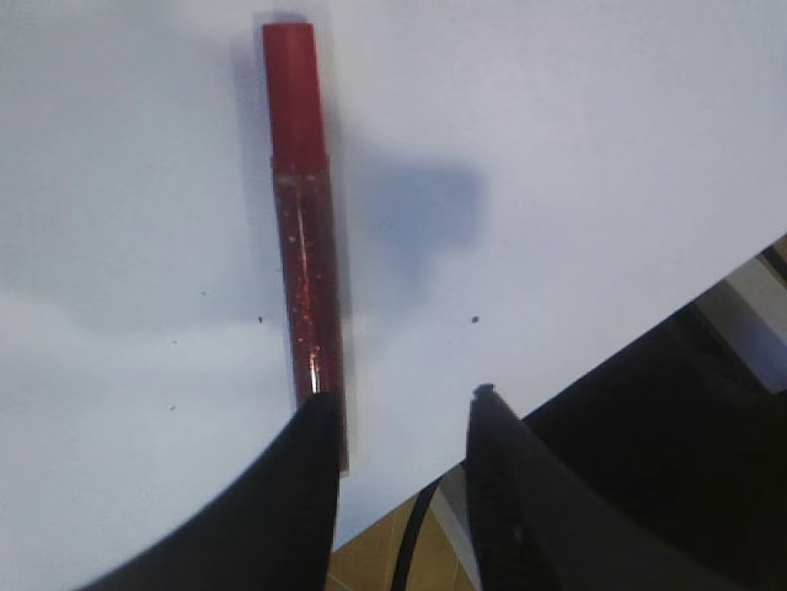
the red glitter glue tube located at (305, 228) offset from gripper (L/R) (cm) = left by 2.4
wrist-cam vertical offset from the tool axis to the red glitter glue tube located at (305, 228) (cm) = up by 3.1
forward reach from the fingertips to the red glitter glue tube located at (305, 228) (cm) = 3.8
